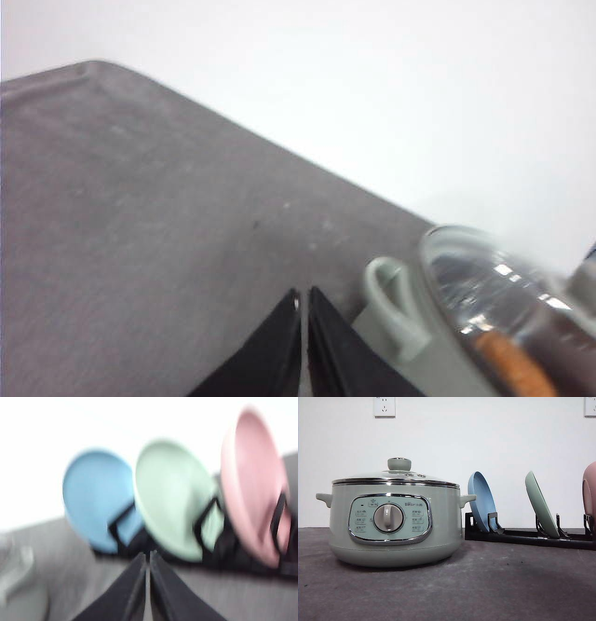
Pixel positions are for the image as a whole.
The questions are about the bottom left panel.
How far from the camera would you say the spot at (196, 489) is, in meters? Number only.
0.492
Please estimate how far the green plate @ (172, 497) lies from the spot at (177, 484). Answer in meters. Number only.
0.032
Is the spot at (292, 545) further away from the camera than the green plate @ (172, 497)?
no
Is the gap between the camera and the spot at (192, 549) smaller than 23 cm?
no
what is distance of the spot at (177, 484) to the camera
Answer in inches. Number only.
18.8
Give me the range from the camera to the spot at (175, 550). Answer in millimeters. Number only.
381
